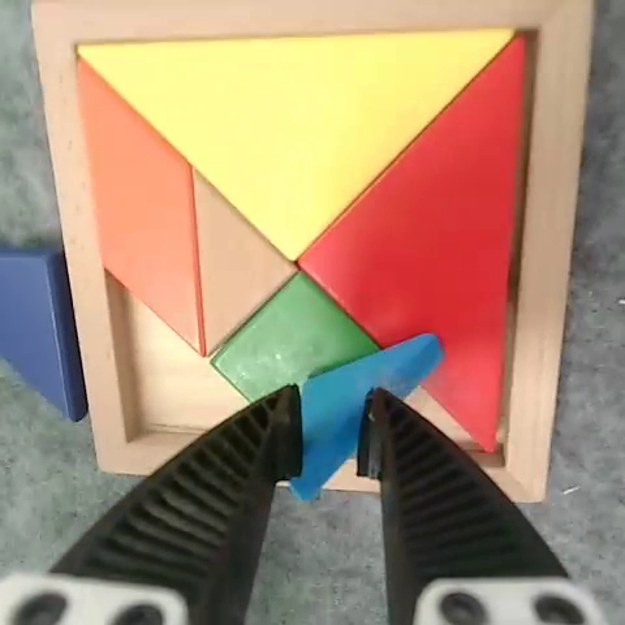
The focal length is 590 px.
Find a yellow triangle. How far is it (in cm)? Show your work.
Location: (296, 117)
Endpoints: (296, 37), (304, 250)
Apparent size = √((304 − 296)² + (250 − 37)²) = 213 px
Physical size ≈ 5.0 cm
Distance = focal length × physical size ÷ apparent size = 590 × 5.0 ÷ 213 = 13.8 cm
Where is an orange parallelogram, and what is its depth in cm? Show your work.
Location: (136, 208)
Endpoints: (96, 212), (195, 197)
Apparent size = √((195 − 96)² + (212 − 197)²) = 100 px
Physical size ≈ 2.8 cm
Distance = focal length × physical size ÷ apparent size = 590 × 2.8 ÷ 100 = 16.5 cm
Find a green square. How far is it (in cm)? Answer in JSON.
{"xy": [292, 348], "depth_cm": 15.5}
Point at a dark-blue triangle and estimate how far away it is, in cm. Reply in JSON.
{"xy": [14, 305], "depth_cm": 16.6}
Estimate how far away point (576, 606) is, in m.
0.077
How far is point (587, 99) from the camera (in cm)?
13.6
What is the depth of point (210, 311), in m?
0.159
